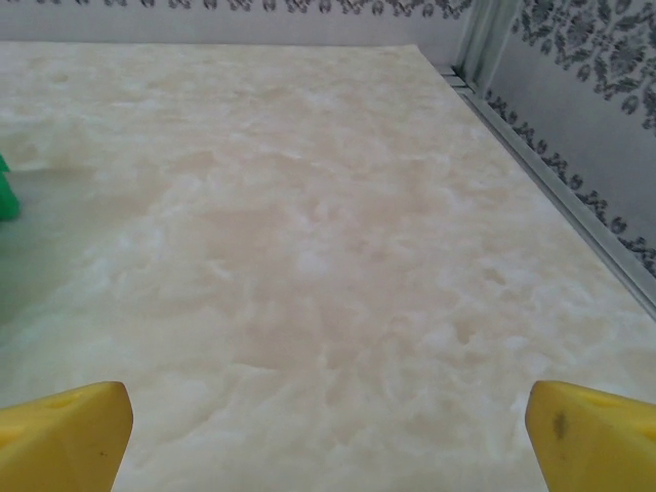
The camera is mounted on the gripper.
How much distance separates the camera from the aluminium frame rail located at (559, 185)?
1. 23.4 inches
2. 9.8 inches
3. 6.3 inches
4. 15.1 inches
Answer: 4
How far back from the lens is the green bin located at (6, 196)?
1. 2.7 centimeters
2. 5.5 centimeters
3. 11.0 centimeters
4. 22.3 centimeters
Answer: 4
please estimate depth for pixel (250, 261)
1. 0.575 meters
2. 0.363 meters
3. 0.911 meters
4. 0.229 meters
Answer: 4
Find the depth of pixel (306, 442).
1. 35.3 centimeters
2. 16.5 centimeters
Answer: 2
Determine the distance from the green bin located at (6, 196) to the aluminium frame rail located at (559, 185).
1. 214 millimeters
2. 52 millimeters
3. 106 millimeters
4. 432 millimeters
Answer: 4
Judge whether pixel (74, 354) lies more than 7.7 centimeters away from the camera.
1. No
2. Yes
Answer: 2
